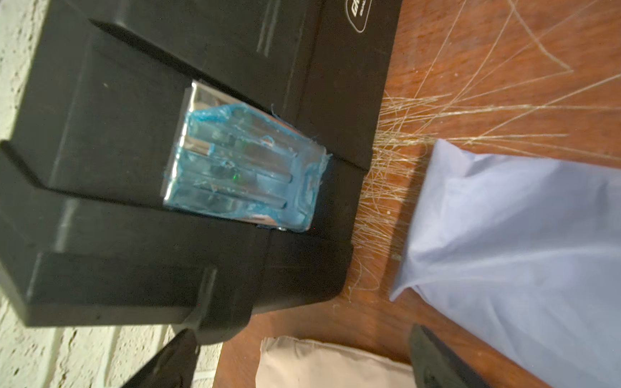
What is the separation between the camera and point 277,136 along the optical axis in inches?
4.37

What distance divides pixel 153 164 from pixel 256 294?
7.0cm

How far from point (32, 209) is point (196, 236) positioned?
4.6cm

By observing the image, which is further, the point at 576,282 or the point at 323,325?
the point at 323,325

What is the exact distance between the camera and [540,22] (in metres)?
0.133

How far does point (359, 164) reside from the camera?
0.177 metres

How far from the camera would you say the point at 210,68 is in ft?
0.300

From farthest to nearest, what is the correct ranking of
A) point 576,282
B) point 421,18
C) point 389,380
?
point 421,18 → point 389,380 → point 576,282

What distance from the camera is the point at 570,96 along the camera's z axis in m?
0.118

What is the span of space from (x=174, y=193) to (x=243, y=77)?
0.052 m

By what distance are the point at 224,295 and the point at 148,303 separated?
28mm

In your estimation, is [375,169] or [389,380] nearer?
[389,380]

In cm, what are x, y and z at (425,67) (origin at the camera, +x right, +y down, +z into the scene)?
(8.2, -8.5, 17.7)

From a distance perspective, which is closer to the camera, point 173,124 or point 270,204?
point 173,124

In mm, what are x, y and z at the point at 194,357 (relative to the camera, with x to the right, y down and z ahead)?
(-45, 59, 91)

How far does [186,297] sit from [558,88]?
19.4cm

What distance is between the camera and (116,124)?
7.9cm

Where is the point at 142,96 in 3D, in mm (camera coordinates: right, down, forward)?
(-58, -31, 83)

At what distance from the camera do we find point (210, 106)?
91mm

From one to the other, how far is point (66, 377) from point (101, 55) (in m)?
0.323

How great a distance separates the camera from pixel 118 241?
78 mm

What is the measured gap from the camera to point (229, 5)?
3.75 inches

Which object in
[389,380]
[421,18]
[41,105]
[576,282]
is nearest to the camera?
[41,105]
